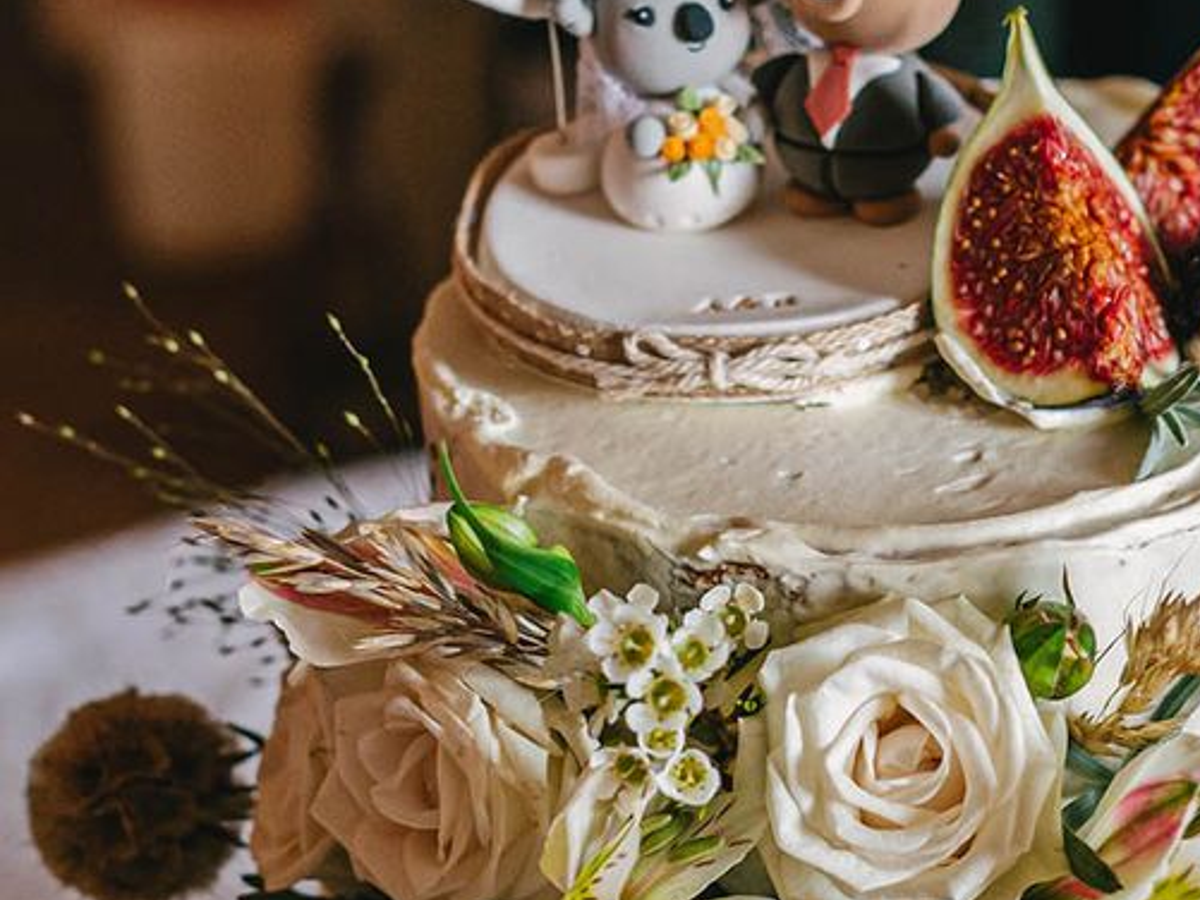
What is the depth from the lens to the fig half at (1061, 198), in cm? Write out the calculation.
Edges: (1014, 11), (1089, 410)
Physical size across the view ≈ 6.3 cm
Size in the image = √((1089 - 1014)² + (410 - 11)²) = 406 px
Focal length ≈ 2920 px
Distance = focal length × physical size / size in the image = 2920 × 6.3 / 406 = 45.3 cm
